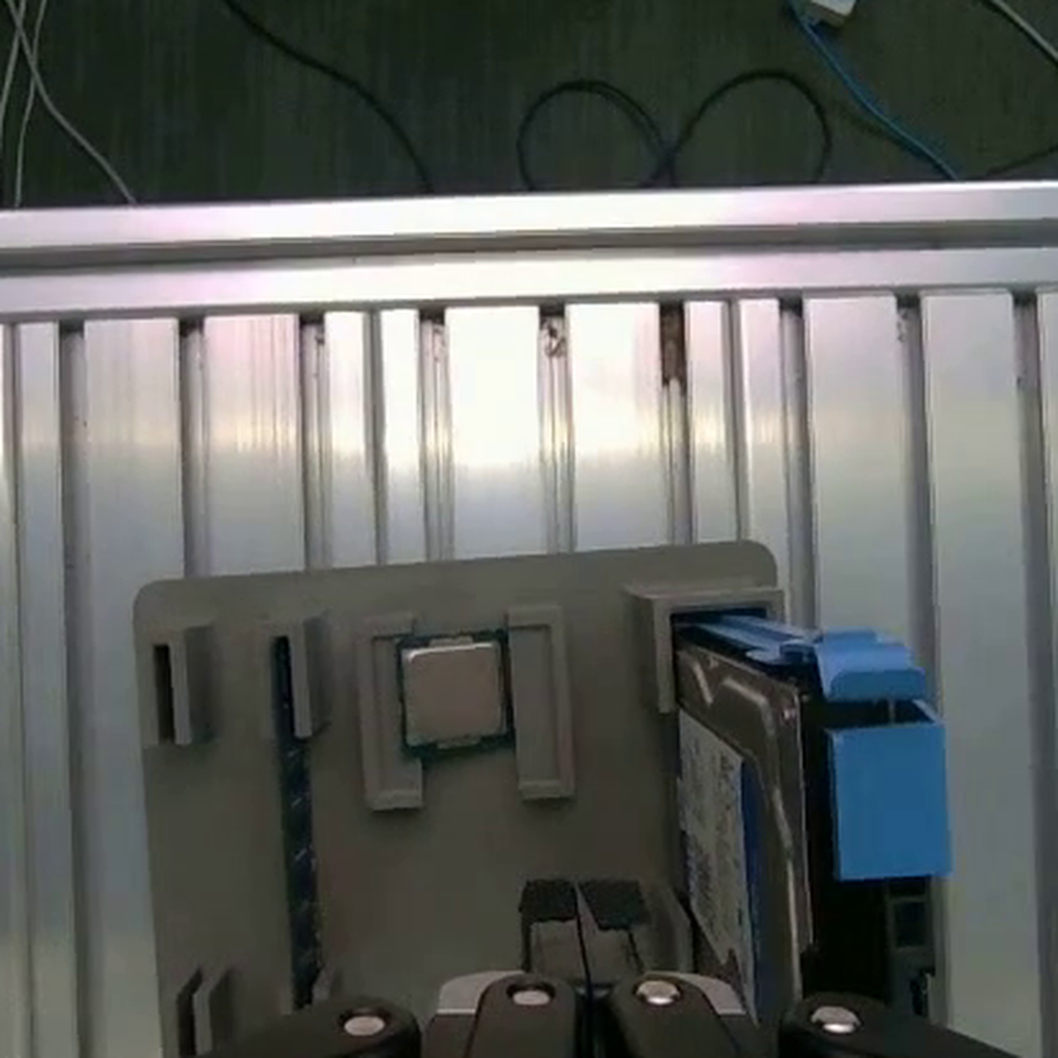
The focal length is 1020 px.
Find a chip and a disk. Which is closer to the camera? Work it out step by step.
Chip: pixel (448, 691), depth ≈ 31.5 cm
Disk: pixel (742, 806), depth ≈ 21.9 cm
Comparison: 21.9 < 31.5
Closer: disk
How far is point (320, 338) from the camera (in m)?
0.34
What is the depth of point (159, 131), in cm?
118.9
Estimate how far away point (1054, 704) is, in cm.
33.9
